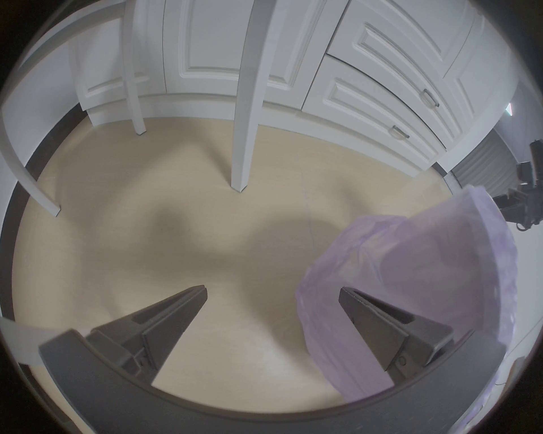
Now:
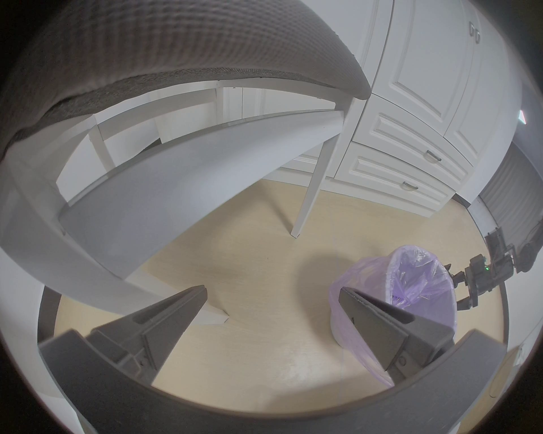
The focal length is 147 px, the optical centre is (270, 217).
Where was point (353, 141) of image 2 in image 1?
[328, 54]
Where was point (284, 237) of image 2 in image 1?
[220, 192]
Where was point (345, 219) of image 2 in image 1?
[319, 167]
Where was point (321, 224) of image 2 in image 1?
[283, 171]
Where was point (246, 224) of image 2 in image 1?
[161, 177]
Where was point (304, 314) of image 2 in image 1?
[258, 324]
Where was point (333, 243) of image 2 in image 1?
[302, 199]
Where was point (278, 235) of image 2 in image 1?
[211, 189]
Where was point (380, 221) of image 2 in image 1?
[364, 173]
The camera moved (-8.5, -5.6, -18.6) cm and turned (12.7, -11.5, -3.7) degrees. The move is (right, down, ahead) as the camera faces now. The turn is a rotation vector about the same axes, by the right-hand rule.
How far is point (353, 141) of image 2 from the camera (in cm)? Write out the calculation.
Match in image 1: (328, 54)
Lens distortion: too large to triangulate
Estimated depth ≈ 45.6 cm
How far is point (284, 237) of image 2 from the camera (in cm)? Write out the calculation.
Match in image 1: (220, 192)
Lens distortion: small
Without the rotation = (220, 192) rotated by (-12.7, 11.5, 3.7) degrees = (252, 223)
Disparity in x = 252 − 284 = -32 px
Pixels from centre = 252 − 270 = -18 px
Depth = (focal length × move right − pixels from centre × move ahead) ÷ disparity = (147 × (-8.5) − (-18) × (-18.6)) ÷ (-32) = (-1249.5 − 334.8) ÷ (-32) = -1584.3 ÷ (-32) = 49.5 cm
